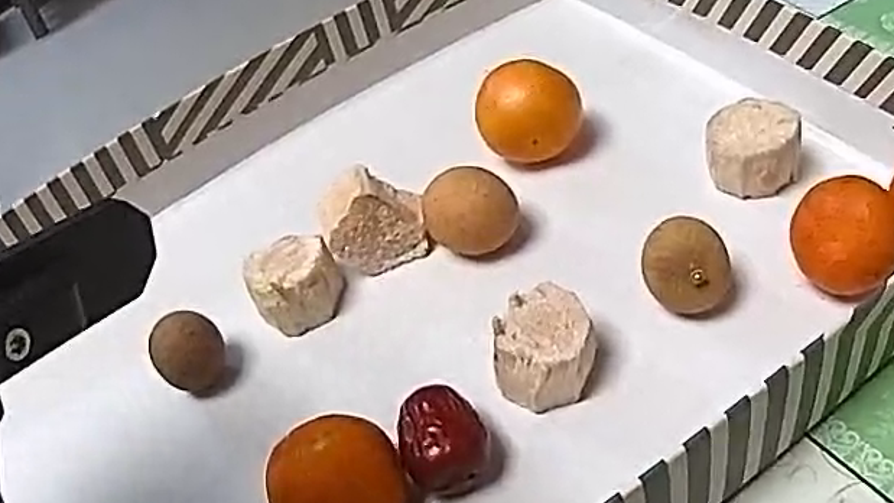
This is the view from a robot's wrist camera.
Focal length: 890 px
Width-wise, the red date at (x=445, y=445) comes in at 2.1 centimeters.
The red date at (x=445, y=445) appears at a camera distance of 20.4 centimeters.
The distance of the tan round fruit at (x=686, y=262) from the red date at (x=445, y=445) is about 7.7 centimeters.
